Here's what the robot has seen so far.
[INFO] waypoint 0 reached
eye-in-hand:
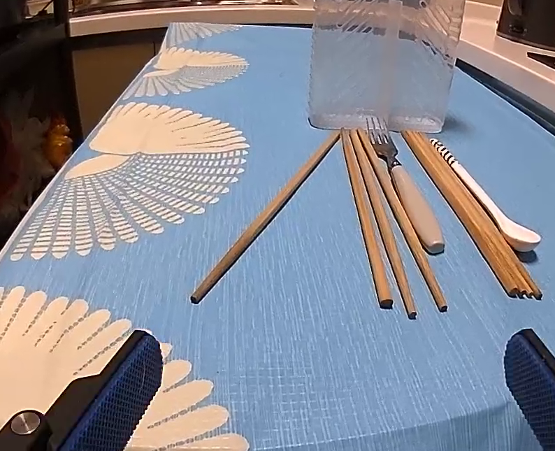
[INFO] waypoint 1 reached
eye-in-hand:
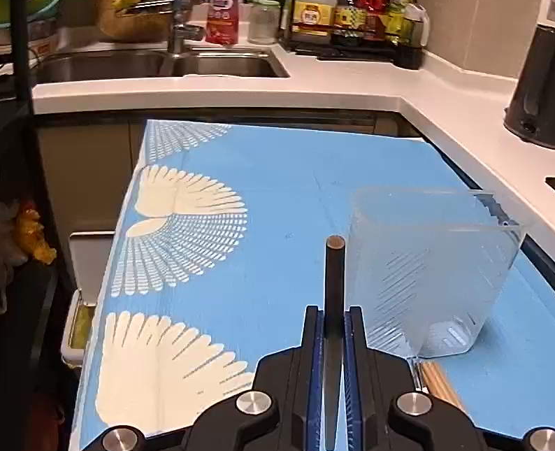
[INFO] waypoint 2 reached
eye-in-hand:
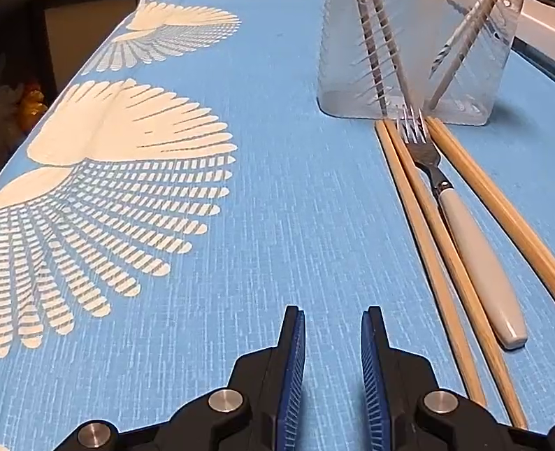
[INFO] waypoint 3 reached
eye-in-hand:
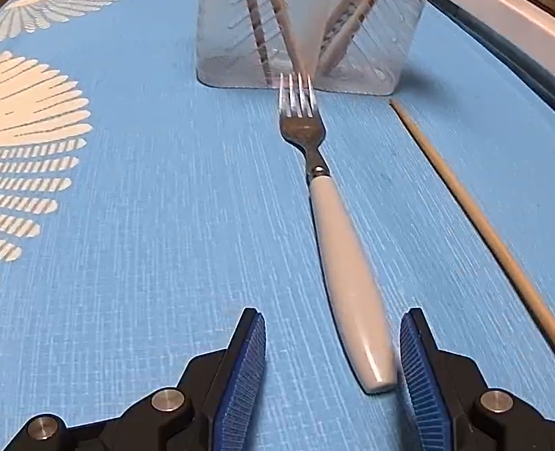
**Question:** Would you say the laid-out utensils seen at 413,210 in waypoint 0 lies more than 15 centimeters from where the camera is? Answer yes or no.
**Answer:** yes

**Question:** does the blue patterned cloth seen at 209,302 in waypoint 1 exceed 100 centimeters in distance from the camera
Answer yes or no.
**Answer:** no

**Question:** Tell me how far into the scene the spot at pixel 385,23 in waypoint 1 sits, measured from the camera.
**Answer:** about 120.7 centimeters

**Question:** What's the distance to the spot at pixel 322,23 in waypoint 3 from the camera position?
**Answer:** about 24.7 centimeters

